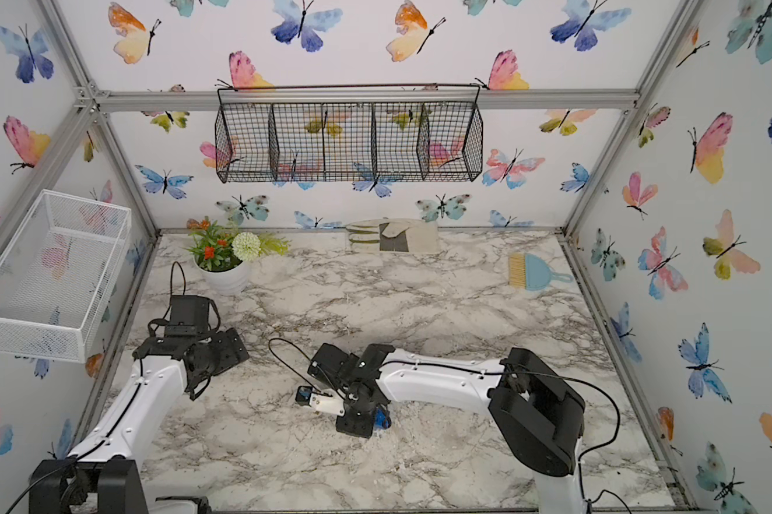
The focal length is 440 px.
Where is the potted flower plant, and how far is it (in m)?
(222, 256), 0.986 m
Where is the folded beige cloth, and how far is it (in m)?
(402, 235), 1.223 m
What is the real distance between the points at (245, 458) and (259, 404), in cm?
10.9
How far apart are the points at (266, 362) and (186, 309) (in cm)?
33.4
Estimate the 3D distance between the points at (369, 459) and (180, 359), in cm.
44.6
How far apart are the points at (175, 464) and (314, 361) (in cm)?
37.7
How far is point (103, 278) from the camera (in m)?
0.681
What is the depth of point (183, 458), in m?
0.850
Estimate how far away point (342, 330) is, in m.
1.031
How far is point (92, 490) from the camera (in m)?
0.447
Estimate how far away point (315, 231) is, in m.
1.257
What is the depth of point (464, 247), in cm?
120.1
